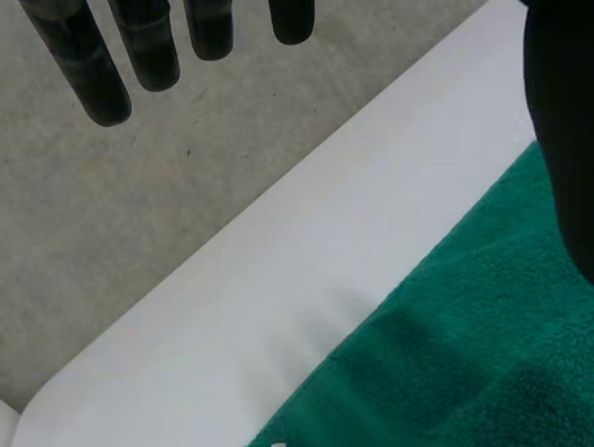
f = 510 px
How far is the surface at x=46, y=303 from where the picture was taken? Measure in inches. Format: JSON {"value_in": 23.9}
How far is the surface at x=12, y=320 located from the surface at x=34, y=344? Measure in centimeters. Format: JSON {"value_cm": 3.8}
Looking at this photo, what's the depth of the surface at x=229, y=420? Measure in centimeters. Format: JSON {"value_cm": 31.6}
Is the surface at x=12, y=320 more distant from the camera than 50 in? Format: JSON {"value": false}
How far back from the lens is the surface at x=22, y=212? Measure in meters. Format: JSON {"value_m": 0.582}
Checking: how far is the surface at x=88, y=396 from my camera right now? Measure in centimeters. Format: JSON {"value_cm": 49.8}
